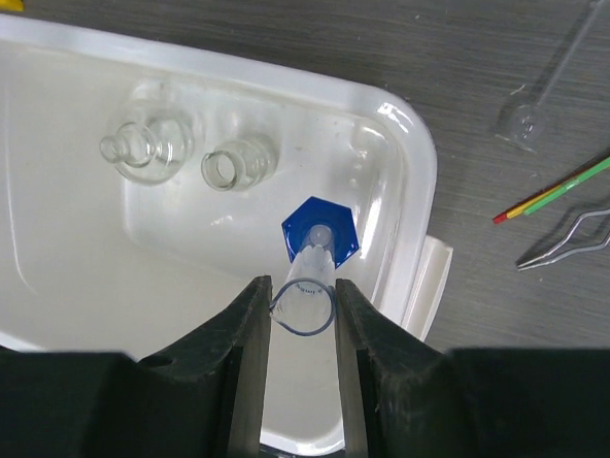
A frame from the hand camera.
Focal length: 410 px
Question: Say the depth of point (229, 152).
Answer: 0.327 m

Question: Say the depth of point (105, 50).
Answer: 0.221 m

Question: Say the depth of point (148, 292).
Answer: 0.403 m

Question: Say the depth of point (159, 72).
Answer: 0.224 m

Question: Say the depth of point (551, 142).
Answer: 0.332 m

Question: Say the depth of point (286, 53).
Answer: 0.370 m

